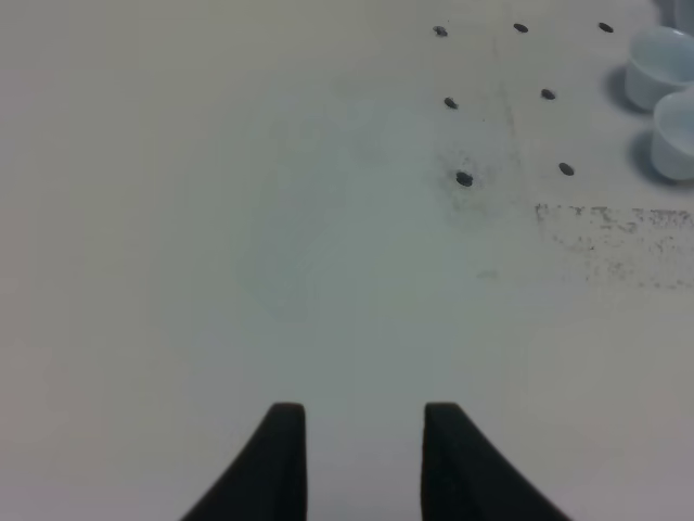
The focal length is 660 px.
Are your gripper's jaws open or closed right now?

The gripper's jaws are open, with a gap between them.

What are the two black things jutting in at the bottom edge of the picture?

your gripper's fingers

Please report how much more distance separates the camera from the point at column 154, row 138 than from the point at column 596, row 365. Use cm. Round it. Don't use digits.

Six centimetres

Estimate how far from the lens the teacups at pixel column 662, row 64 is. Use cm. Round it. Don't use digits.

Forty-seven centimetres

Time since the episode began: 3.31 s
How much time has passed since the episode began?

3.31 seconds

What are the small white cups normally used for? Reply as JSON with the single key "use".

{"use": "holding drinks"}

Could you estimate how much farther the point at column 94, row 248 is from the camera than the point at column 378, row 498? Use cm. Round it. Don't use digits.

Six centimetres

